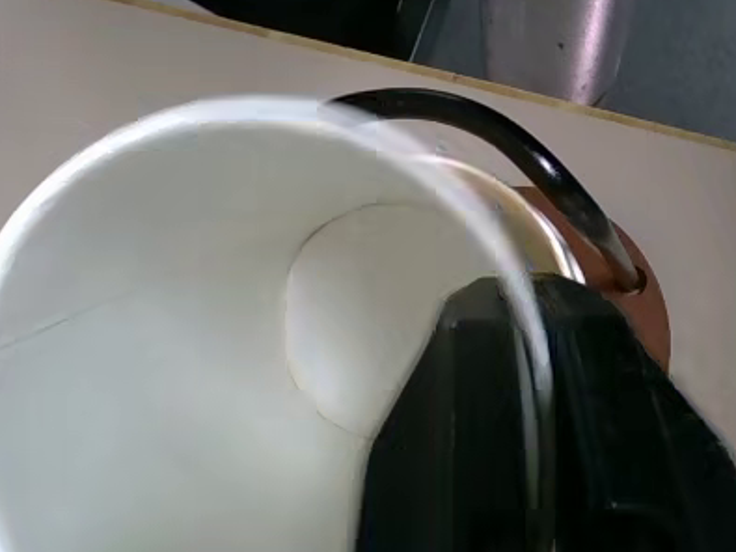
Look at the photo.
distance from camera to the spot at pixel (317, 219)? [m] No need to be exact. 0.14 metres
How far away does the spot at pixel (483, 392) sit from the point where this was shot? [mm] 68 millimetres
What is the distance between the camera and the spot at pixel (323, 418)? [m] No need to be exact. 0.15 metres
